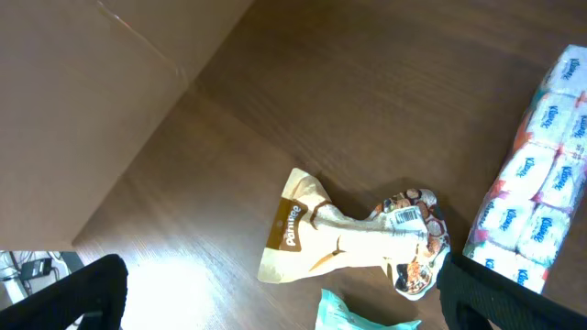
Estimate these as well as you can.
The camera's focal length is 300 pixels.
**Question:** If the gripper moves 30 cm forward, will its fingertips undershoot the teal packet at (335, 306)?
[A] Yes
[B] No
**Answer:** [B]

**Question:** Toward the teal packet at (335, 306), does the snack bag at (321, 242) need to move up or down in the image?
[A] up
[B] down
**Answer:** [B]

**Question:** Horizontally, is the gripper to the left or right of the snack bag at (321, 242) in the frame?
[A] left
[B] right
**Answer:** [A]

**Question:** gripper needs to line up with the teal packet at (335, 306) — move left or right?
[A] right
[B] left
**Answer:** [A]

